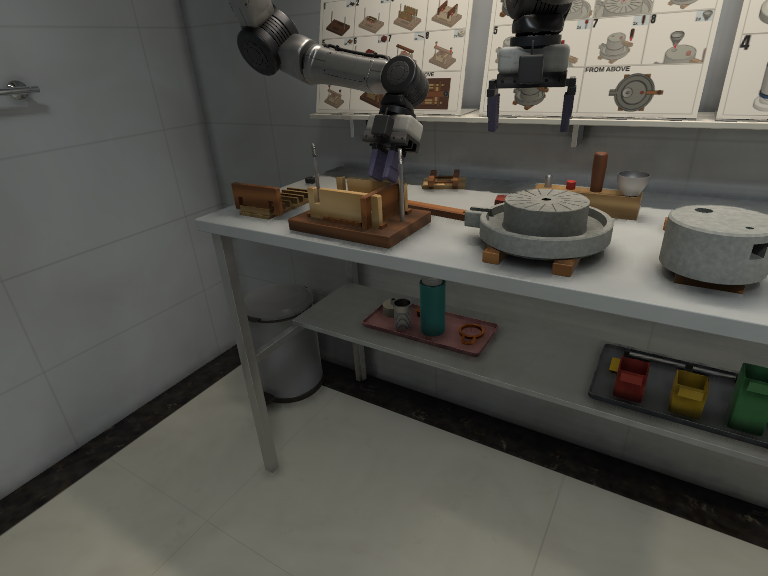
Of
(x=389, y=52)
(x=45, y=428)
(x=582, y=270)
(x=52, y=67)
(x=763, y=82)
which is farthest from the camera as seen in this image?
(x=45, y=428)

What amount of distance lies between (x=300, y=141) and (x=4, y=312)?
0.974 metres

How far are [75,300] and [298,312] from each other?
0.678m

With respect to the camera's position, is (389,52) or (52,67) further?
(52,67)

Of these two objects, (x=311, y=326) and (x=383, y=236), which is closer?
(x=383, y=236)

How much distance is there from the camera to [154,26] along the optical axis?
150.3cm

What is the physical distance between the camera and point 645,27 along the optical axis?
0.885m

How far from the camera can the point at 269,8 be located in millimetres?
927

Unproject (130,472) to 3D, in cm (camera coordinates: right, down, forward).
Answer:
(-77.9, 56.7, 145.2)

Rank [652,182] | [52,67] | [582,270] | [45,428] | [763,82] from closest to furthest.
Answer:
[582,270] < [763,82] < [652,182] < [52,67] < [45,428]

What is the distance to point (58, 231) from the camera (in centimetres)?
137.9

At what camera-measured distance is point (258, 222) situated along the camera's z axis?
101.6 centimetres

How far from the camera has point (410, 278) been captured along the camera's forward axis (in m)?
1.528

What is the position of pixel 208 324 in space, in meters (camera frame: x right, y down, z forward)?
(-0.714, 0.148, 1.921)

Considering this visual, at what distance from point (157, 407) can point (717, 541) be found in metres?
1.745

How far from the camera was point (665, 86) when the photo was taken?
0.884 metres

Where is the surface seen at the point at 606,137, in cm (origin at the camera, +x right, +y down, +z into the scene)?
(50.5, -34.1, 107.2)

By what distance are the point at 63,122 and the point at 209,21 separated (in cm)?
55.4

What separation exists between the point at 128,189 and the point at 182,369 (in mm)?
716

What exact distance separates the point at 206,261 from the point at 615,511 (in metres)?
1.598

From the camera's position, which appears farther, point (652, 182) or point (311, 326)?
point (311, 326)

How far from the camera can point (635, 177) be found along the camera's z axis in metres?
0.916

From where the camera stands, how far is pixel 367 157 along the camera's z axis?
1.425 meters
